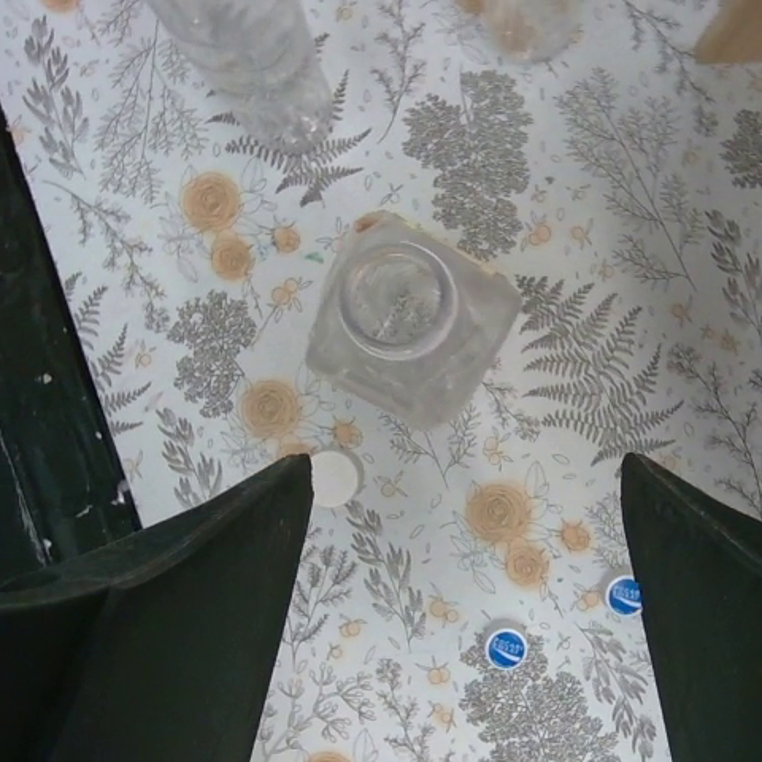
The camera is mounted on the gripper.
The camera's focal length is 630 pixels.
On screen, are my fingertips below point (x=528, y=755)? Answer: No.
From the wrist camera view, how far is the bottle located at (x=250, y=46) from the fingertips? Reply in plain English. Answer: Looks like 25.9 cm.
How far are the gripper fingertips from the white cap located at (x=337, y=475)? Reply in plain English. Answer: 28.1 cm away.
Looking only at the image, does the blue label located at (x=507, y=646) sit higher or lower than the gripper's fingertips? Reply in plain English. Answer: The blue label located at (x=507, y=646) is lower in the image.
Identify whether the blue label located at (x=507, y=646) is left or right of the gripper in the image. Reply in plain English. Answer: Right.
